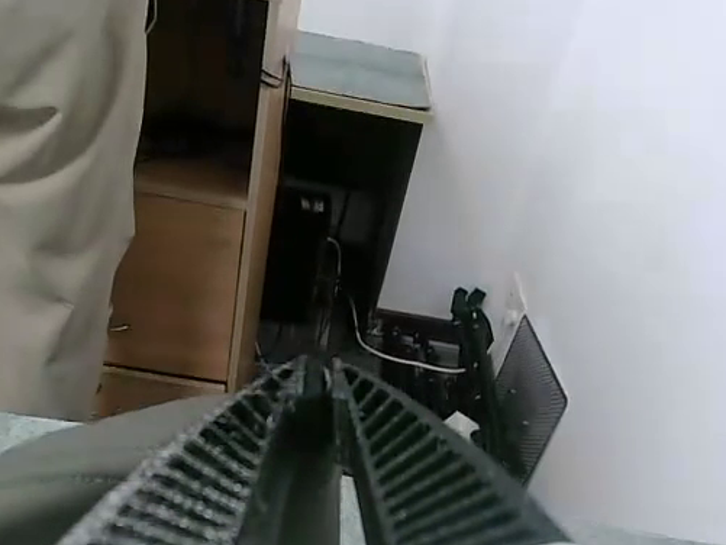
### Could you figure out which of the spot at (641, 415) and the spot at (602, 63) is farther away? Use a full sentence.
Between the spot at (641, 415) and the spot at (602, 63), the greater distance from the camera belongs to the spot at (602, 63).

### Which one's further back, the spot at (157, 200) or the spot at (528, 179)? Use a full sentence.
Between the spot at (157, 200) and the spot at (528, 179), the object deeper in the scene is the spot at (528, 179).

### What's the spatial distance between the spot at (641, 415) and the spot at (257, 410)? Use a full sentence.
The 3D distance between the spot at (641, 415) and the spot at (257, 410) comes to 78.0 cm.

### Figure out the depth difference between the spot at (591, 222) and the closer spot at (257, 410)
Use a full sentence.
Behind the spot at (257, 410), at a greater camera distance, sits the spot at (591, 222), by 87.3 cm.

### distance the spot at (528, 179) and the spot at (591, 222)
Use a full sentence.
Measured in 3D, the distance from the spot at (528, 179) to the spot at (591, 222) is 30.2 cm.

